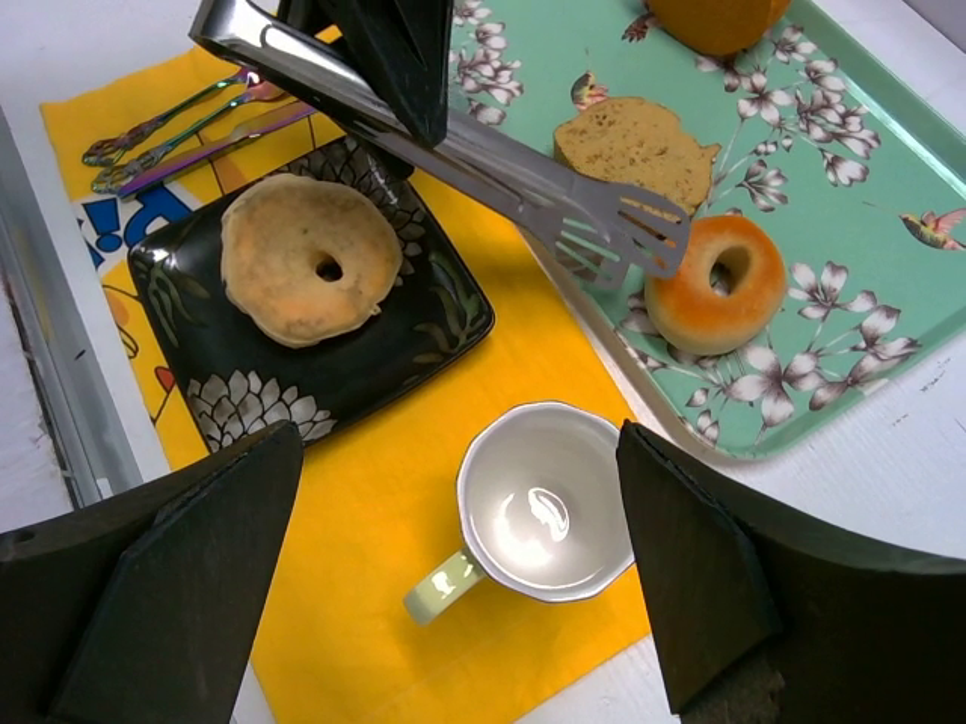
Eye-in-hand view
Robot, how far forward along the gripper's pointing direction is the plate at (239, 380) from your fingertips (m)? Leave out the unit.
0.152

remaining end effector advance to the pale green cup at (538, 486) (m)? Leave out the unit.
0.083

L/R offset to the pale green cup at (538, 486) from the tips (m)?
0.037 right

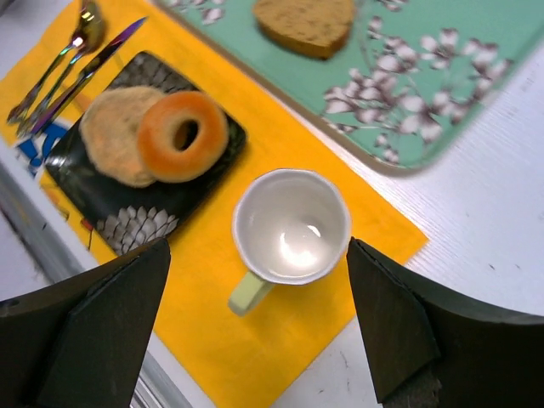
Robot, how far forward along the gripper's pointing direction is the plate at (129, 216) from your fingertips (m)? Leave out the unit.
0.149

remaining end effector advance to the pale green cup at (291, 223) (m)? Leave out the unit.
0.114

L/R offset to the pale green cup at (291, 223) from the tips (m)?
0.025 right

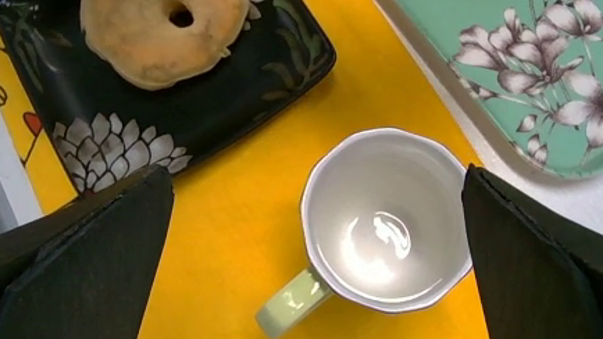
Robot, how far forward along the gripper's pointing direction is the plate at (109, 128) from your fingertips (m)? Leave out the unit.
0.150

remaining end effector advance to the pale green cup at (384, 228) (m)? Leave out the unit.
0.082

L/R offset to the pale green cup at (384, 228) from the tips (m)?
0.034 right

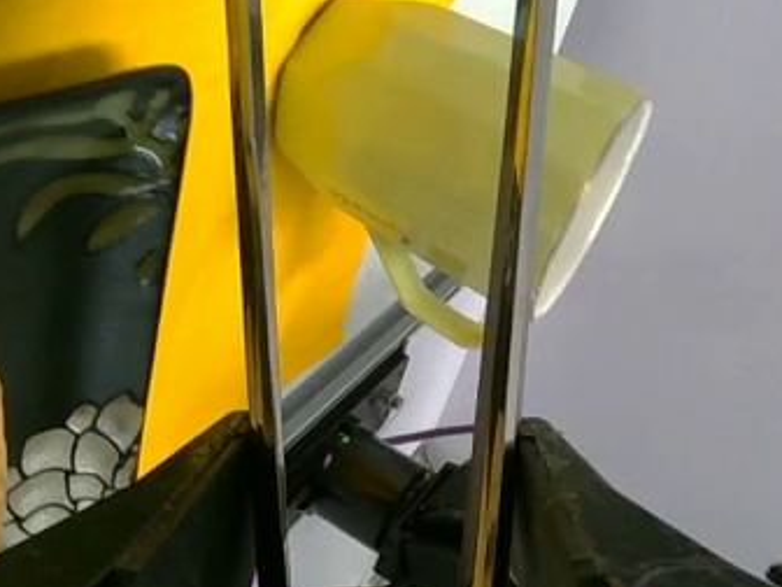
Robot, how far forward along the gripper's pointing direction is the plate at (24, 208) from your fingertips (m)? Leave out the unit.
0.074

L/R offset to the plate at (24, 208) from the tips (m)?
0.086 left

